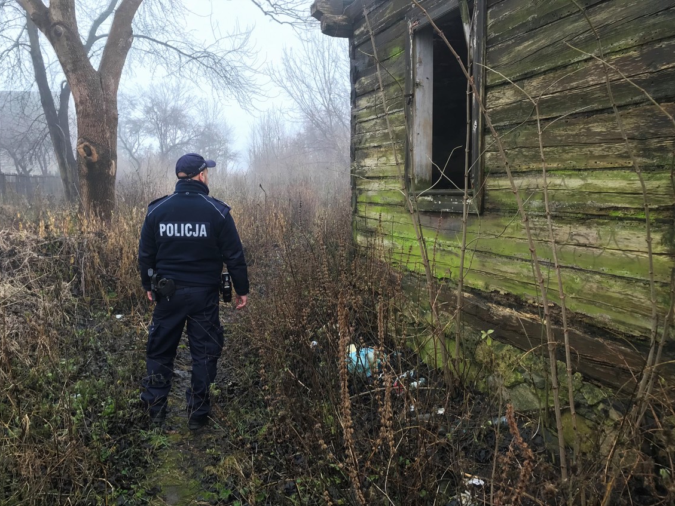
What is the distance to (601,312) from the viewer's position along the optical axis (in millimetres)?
2460

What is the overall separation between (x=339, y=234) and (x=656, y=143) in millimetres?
3655

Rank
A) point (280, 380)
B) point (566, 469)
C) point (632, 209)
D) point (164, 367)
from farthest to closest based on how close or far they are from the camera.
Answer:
point (164, 367) → point (280, 380) → point (632, 209) → point (566, 469)

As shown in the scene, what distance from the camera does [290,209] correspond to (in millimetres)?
10355

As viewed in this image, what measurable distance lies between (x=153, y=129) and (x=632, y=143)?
4357cm

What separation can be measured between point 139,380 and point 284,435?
1694mm

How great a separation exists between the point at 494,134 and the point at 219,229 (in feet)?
7.17

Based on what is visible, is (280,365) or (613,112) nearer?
(613,112)

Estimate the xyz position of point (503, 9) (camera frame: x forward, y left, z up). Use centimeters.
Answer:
(302, -116, 170)

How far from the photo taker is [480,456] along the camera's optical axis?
104 inches

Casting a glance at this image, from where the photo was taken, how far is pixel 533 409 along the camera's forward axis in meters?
2.94

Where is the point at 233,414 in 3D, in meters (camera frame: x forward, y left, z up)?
(3.18, 0.77, -1.20)

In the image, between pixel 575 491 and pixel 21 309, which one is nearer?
pixel 575 491

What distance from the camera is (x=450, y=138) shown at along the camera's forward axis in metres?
5.39

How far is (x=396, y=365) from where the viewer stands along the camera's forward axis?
3.04 metres

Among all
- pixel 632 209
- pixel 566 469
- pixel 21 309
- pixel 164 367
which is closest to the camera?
pixel 566 469

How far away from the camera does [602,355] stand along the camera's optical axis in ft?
8.01

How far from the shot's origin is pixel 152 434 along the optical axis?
306 cm

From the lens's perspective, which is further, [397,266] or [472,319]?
[397,266]

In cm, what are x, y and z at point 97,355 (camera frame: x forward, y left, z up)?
(421, 237, -101)

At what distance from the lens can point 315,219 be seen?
30.2 feet

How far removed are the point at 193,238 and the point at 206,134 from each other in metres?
41.6

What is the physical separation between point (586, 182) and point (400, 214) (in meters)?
1.92
